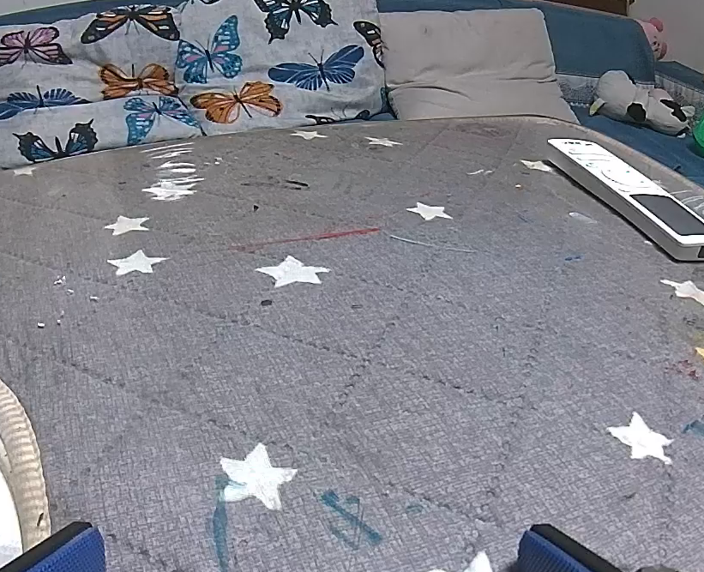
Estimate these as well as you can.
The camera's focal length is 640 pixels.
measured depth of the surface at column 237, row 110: 156.6 cm
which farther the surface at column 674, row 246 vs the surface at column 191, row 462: the surface at column 674, row 246
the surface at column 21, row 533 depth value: 14.9 cm
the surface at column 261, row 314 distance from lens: 24.6 cm
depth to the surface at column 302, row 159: 41.3 cm
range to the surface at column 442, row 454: 18.3 cm
